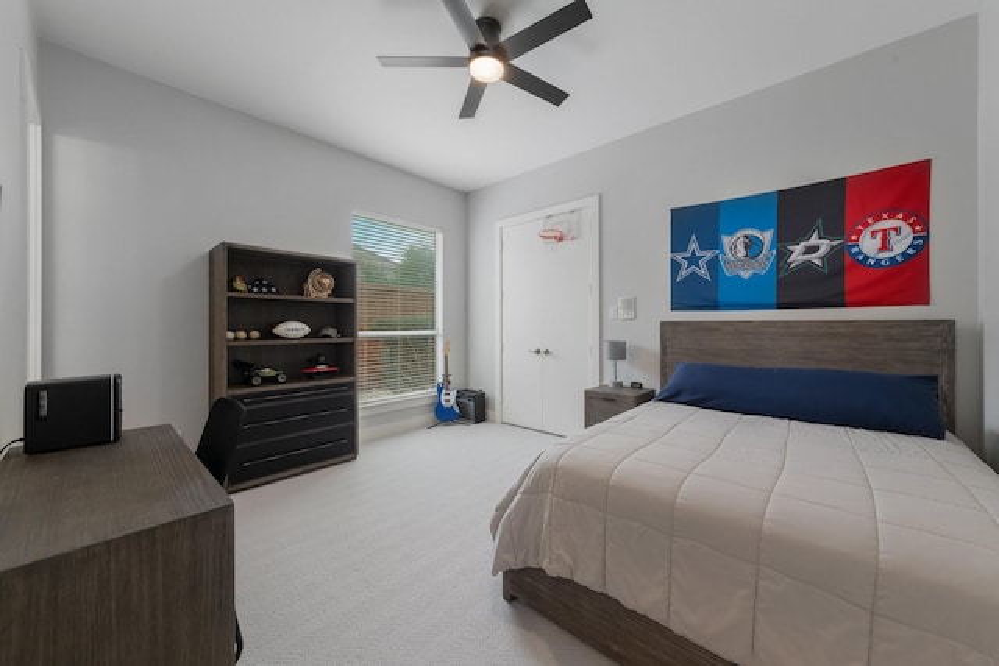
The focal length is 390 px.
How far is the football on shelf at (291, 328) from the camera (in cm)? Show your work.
Endpoints: (271, 330), (310, 330)
Physical span: about 31.8 cm
Span in pixels = 310 - 271 = 39 px
Depth = focal length * physical span / span in pixels = 390 * 31.8 / 39 = 318.0 cm
